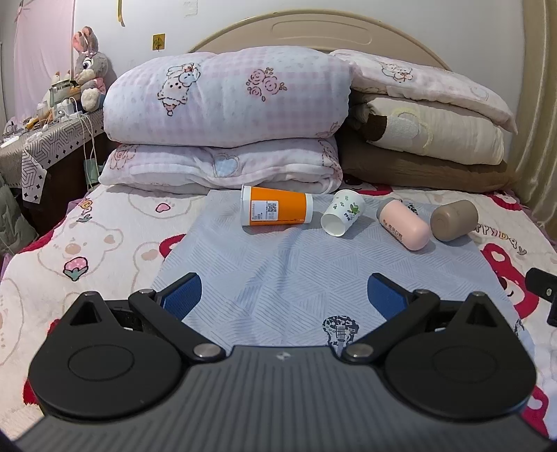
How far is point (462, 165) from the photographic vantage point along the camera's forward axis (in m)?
0.66

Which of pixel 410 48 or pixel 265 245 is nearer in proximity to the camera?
pixel 265 245

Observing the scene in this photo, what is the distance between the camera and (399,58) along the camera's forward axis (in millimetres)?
856

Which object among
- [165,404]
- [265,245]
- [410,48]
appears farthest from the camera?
[410,48]

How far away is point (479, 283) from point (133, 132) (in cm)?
82.5

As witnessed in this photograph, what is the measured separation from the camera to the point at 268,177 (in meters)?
0.60

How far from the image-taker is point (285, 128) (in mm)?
558

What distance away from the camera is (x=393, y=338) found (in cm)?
6.4

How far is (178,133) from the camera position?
0.55 m

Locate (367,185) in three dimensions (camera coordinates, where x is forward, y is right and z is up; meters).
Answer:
(0.732, 0.251, 0.088)

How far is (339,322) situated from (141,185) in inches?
23.71

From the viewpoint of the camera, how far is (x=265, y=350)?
61 millimetres

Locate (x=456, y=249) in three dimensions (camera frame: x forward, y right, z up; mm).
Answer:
(453, 366, -72)

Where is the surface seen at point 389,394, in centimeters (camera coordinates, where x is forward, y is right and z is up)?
(4.3, 2.4, -4.0)

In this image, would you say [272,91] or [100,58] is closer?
[272,91]

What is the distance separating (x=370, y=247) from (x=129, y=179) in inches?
23.63

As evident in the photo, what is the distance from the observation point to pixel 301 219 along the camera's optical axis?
502 millimetres

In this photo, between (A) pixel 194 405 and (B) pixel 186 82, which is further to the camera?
(B) pixel 186 82

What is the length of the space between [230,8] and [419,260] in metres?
1.20

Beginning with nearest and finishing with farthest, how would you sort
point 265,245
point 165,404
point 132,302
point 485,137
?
point 165,404 < point 132,302 < point 265,245 < point 485,137

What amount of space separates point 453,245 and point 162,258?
0.60m

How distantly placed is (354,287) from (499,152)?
0.68 m

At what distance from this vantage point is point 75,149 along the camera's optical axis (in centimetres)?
91.2
